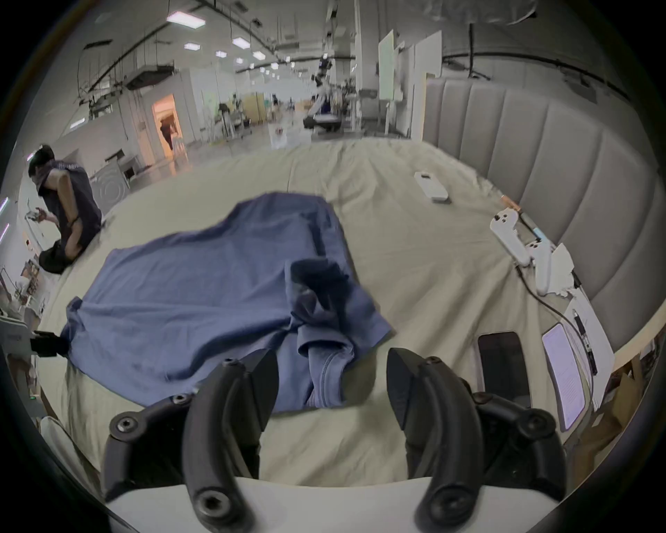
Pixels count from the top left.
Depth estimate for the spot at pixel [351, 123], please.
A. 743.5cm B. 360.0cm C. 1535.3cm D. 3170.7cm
B.
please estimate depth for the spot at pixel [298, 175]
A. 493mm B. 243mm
A.
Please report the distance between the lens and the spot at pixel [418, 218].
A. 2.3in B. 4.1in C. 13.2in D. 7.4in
C.
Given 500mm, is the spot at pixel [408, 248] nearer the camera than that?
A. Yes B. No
A.
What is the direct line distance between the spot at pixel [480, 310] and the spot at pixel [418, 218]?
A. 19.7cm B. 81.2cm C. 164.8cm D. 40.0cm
A.
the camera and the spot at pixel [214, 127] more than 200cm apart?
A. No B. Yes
B.
